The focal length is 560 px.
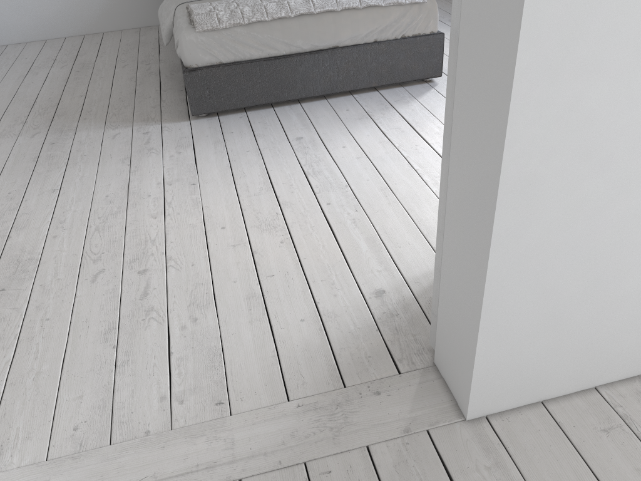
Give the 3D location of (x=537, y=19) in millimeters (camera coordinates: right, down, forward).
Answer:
(367, -370, 938)

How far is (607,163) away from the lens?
1.16 metres

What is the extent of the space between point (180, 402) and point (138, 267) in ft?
2.44

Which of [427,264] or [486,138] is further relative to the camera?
[427,264]

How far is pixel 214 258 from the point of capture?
2.26 metres

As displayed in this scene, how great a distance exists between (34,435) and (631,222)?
5.56 feet

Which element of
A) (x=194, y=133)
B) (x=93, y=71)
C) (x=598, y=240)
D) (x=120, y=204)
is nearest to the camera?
(x=598, y=240)

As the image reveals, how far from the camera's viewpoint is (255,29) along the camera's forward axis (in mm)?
3213

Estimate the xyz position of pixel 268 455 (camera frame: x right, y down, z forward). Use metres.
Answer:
(-0.14, 0.59, 1.51)

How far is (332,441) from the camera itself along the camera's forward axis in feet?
5.02

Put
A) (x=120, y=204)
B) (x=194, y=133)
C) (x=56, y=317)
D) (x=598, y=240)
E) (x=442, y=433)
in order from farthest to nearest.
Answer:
(x=194, y=133), (x=120, y=204), (x=56, y=317), (x=442, y=433), (x=598, y=240)

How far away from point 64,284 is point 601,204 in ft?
6.26

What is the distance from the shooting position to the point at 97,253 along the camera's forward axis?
7.67ft

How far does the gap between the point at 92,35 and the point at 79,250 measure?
145 inches

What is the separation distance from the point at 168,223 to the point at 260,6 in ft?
5.02

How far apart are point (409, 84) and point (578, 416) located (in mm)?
2619

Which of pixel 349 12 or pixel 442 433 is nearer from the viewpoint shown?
pixel 442 433

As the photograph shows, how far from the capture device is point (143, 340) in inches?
75.0

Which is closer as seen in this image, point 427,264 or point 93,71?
point 427,264

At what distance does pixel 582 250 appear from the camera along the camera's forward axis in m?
1.28

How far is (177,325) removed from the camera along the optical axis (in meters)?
1.95

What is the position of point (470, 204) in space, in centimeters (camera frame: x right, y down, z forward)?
(34, -8, 126)

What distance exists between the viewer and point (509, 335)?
1393 mm
